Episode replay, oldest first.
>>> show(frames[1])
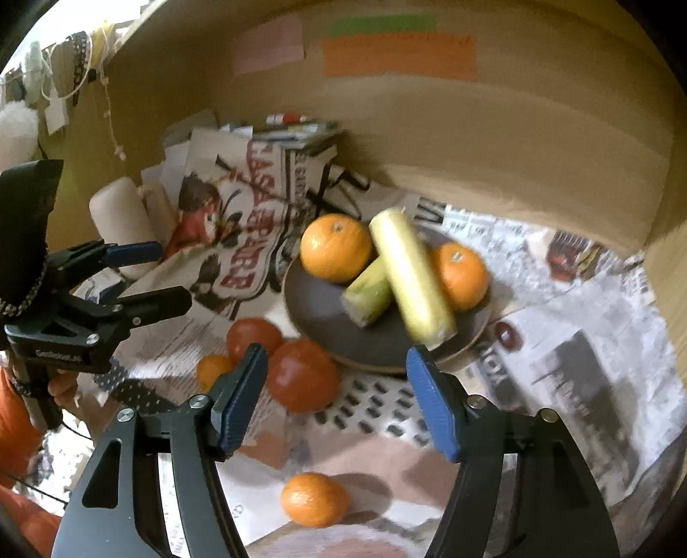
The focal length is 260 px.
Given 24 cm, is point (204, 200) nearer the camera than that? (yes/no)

no

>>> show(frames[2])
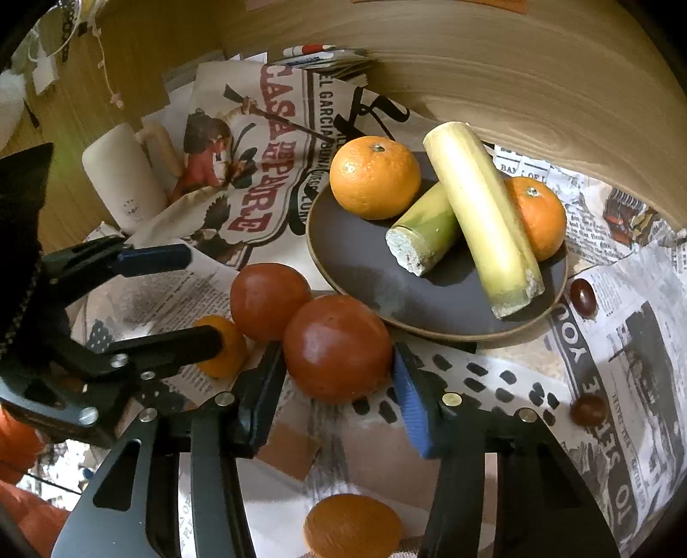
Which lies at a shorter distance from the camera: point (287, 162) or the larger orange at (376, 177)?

larger orange at (376, 177)

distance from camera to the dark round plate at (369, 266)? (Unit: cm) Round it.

17

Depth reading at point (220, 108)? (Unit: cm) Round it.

24

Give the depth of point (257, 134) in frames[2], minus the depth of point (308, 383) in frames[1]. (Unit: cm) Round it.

11

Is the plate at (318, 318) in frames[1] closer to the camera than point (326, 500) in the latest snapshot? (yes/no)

no

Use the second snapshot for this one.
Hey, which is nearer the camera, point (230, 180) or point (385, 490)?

point (385, 490)

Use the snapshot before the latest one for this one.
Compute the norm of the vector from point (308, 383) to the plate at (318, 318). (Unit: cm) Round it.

8

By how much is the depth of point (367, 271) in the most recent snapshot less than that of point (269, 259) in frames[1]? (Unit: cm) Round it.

14

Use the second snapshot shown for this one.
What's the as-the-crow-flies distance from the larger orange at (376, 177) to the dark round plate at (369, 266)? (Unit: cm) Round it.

6

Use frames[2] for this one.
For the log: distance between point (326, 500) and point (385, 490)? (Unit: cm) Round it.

3

